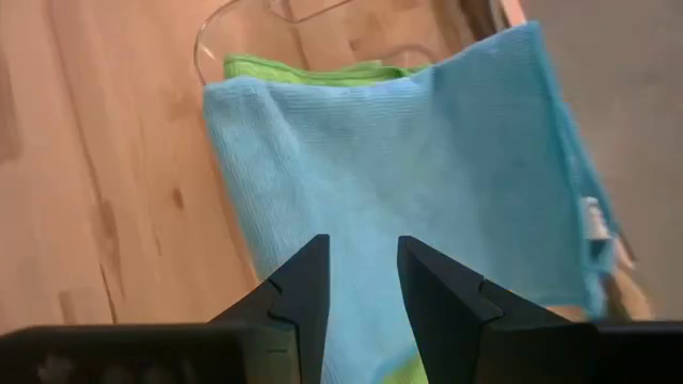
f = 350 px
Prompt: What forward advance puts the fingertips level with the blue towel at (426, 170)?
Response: 101 mm in the pointing direction.

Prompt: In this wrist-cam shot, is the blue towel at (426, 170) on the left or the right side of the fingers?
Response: My answer: right.

